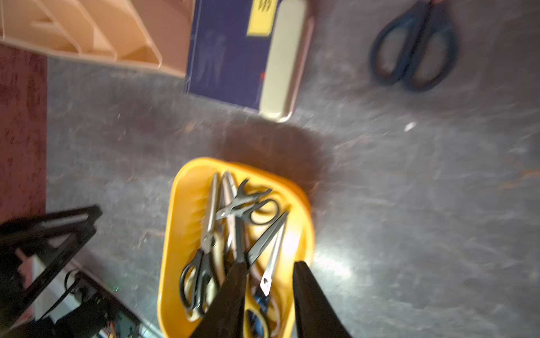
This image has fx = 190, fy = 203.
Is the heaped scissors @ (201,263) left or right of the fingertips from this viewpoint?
left
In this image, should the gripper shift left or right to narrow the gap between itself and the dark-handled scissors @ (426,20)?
right
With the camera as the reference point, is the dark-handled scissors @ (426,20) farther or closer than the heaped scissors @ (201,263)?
closer
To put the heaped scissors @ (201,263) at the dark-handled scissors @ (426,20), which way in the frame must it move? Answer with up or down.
up
